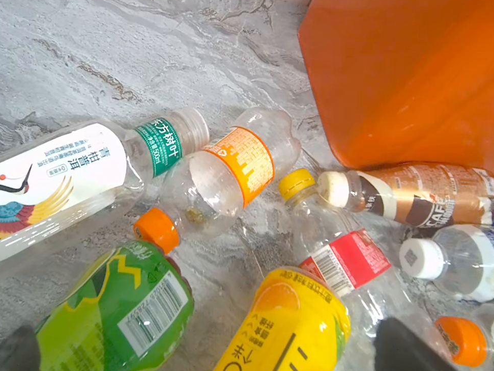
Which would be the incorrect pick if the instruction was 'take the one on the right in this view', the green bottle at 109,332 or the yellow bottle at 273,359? the green bottle
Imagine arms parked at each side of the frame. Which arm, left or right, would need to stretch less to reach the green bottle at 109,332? left
